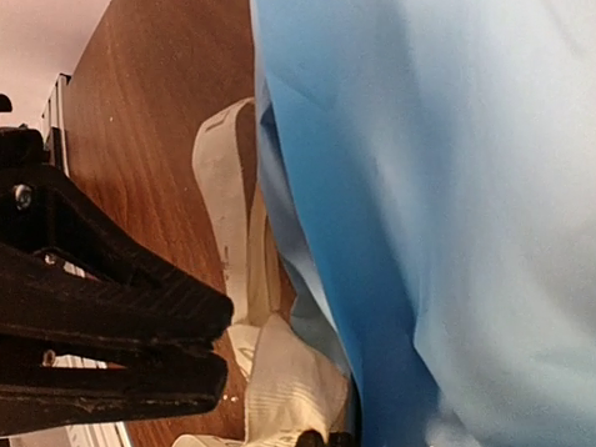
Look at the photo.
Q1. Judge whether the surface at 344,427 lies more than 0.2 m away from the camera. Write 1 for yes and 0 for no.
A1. 0

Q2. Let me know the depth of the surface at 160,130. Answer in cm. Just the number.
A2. 27.2

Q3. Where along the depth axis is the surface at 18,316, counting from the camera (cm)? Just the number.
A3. 6.6

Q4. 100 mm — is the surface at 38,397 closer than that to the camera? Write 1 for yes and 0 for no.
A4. 1

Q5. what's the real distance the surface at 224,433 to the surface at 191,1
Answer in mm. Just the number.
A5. 284

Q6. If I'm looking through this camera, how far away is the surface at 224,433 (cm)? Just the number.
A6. 19.1

